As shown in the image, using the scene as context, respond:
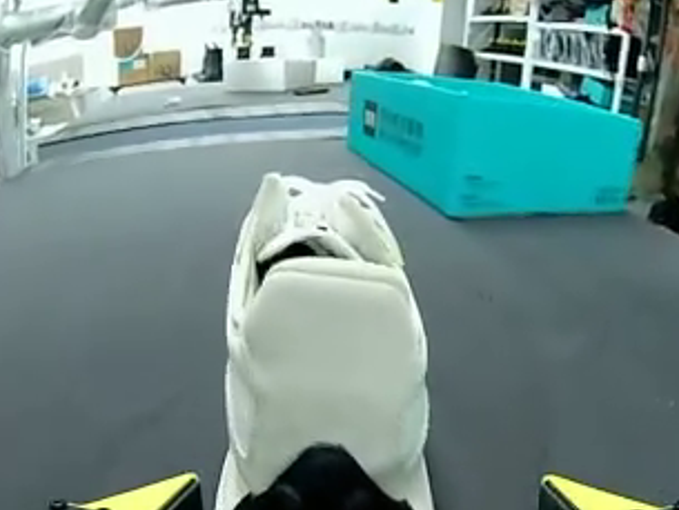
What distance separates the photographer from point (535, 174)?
0.52 metres

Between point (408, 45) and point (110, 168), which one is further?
point (408, 45)

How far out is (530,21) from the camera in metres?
3.55

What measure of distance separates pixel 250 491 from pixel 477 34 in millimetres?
5147

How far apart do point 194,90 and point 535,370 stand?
217.1cm

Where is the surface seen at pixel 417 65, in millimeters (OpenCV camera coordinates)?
(758, -1953, 4475)

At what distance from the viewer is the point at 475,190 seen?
50.1cm

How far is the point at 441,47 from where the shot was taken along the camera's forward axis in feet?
14.47

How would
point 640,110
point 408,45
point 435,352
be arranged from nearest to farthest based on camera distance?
1. point 435,352
2. point 640,110
3. point 408,45

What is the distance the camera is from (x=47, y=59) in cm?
353.3

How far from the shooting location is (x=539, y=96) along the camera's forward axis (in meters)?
0.72

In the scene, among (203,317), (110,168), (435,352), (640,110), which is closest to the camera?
(435,352)

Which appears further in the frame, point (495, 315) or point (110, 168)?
point (110, 168)

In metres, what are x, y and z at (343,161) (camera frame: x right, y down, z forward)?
(0.006, -0.147, 0.726)

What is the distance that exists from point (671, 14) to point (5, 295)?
3565 mm

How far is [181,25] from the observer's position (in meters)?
3.85

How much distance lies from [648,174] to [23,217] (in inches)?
140.01

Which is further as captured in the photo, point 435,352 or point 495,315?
point 495,315

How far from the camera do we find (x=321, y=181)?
617 mm

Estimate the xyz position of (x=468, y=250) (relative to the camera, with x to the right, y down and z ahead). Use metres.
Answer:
(0.121, -0.006, 0.428)

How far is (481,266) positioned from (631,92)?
3221 mm

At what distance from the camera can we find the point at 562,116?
0.49 meters

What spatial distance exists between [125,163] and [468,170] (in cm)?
58.3
